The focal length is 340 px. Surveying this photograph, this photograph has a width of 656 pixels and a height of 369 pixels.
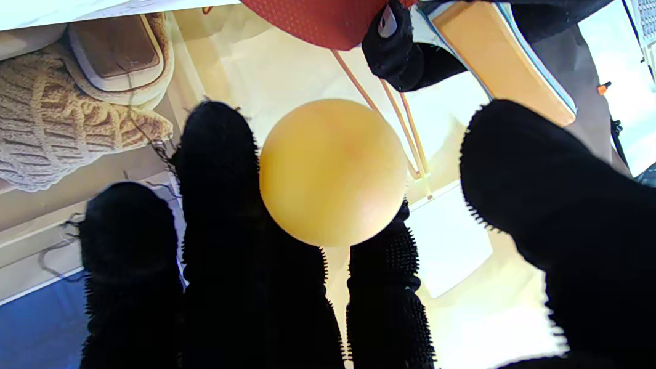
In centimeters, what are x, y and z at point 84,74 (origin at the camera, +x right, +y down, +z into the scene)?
(-31.7, -14.3, 41.7)

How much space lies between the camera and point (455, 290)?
62.3 centimetres

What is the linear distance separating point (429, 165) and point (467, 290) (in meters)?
0.24

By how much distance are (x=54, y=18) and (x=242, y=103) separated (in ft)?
0.78

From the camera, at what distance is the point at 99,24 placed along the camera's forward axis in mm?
433

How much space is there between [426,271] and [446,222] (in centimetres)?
10.6

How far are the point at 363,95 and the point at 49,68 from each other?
46.6 cm

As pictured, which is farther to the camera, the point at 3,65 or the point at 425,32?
the point at 3,65

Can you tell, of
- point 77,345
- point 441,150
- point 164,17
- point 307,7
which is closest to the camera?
point 307,7

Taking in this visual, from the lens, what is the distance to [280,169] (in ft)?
0.30

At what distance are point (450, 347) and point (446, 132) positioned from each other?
40.4 cm

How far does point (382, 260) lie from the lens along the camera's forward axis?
119 millimetres

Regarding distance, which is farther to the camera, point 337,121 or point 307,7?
point 307,7

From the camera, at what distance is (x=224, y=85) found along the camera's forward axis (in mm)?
497

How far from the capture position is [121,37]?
0.44 m

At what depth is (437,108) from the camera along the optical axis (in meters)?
0.70

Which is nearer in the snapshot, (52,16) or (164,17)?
(52,16)

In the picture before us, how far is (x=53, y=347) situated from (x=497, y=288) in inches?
28.20

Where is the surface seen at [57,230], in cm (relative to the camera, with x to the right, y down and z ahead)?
(-32.1, 5.5, 37.2)

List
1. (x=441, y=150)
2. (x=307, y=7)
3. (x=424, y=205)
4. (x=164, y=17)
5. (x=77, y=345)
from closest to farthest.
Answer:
(x=307, y=7)
(x=77, y=345)
(x=164, y=17)
(x=424, y=205)
(x=441, y=150)

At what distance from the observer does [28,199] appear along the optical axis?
0.37m

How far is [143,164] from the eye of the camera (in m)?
0.43

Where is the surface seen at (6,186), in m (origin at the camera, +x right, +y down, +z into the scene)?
(-0.374, 0.002, 0.360)
